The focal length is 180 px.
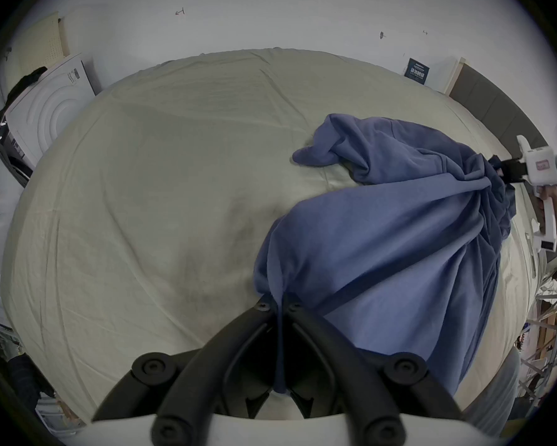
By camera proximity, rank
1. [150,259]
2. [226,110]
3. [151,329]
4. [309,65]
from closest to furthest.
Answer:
[151,329] < [150,259] < [226,110] < [309,65]

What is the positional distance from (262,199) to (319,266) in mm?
70

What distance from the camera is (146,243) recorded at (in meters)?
0.123

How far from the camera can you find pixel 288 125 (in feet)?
0.632

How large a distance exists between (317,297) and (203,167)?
0.497 ft

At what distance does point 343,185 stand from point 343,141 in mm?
44

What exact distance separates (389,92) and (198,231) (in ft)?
1.696

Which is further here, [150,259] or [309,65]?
[309,65]

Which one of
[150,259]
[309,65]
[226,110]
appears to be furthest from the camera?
[309,65]

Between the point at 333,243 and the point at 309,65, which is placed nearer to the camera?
the point at 333,243

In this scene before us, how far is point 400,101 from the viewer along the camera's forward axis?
0.293 meters

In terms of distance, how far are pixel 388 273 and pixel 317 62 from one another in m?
0.588

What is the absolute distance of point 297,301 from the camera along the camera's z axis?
0.094 m

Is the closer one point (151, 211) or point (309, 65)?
point (151, 211)

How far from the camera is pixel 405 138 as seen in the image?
0.181 metres

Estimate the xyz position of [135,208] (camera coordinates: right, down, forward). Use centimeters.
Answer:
(-13.9, -1.3, 13.7)

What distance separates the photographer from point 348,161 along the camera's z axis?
164 millimetres

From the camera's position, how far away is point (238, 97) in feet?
0.743

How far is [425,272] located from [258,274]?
0.135 meters

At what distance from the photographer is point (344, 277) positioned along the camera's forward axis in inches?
4.67

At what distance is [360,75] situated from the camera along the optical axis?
360 millimetres

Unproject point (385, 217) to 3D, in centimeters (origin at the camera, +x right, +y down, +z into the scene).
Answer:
(8.9, -0.4, 13.1)

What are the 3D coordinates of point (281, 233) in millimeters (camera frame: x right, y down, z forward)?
(2, 7, 124)
